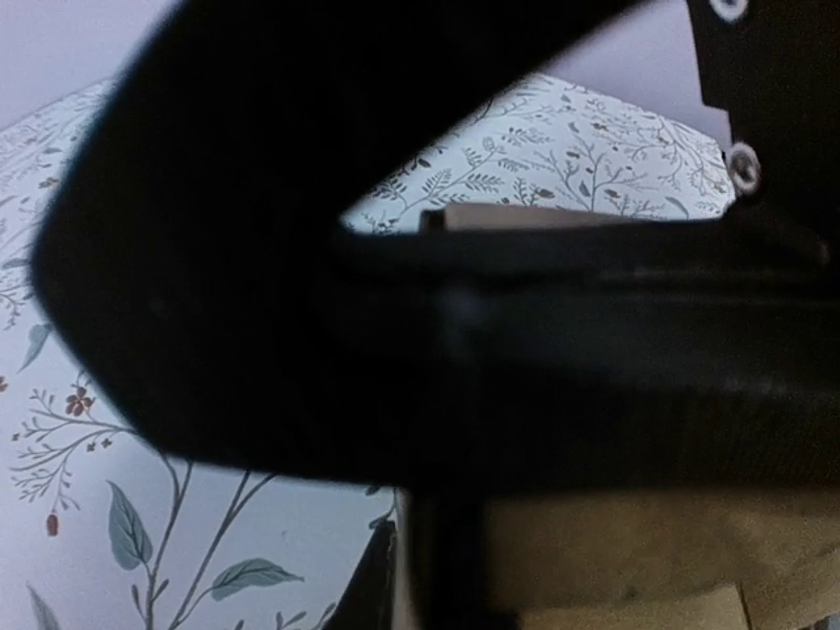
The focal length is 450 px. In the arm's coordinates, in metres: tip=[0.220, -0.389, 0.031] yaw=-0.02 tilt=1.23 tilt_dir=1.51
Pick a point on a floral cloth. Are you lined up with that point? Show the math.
Floral cloth: pixel (126, 537)
Spot straight below the gripper: (406, 568)
Offset right in the picture ≈ -0.088 m
Offset up in the picture ≈ -0.003 m
Picture right, in the arm's axes = (cos(yaw), sin(yaw)) = (cos(-0.02), sin(-0.02)) = (1.000, -0.020)
Picture up, in the arm's axes = (-sin(yaw), cos(yaw)) = (0.020, 1.000)
Move = offset right × picture right + offset up × picture up = -0.088 × (1.000, -0.020) + (-0.003) × (0.020, 1.000) = (-0.088, -0.001) m
Goal = tip + move = (0.220, -0.389) + (-0.088, -0.001) = (0.132, -0.390) m
Distance to move = √((-0.088)² + (-0.001)²) = 0.088 m
Lined up (within 0.02 m)? 0.088 ≥ 0.02, so no
